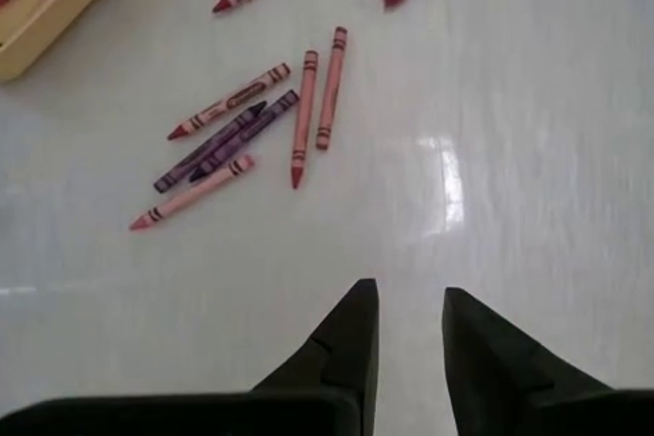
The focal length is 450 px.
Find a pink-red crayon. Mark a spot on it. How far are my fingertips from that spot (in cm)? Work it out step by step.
Where the fingertips would meet: pixel (413, 306), depth ≈ 10.9 cm
Pink-red crayon: pixel (162, 212), depth ≈ 31.1 cm
Forward = object depth − fingertip depth = 31.1 − 10.9 = 20.2 cm
Right of the fingertips ≈ -15.4 cm
Down from the fingertips ≈ -3.0 cm
Straight-line distance = √(forward² + right² + down²) = √(20.2² + (-15.4)² + (-3.0)²) = 25.6 cm
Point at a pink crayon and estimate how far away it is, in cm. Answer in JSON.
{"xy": [334, 70], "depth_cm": 30.9}
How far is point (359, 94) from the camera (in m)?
0.32
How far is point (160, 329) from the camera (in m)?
0.32
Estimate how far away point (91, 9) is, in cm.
30.5
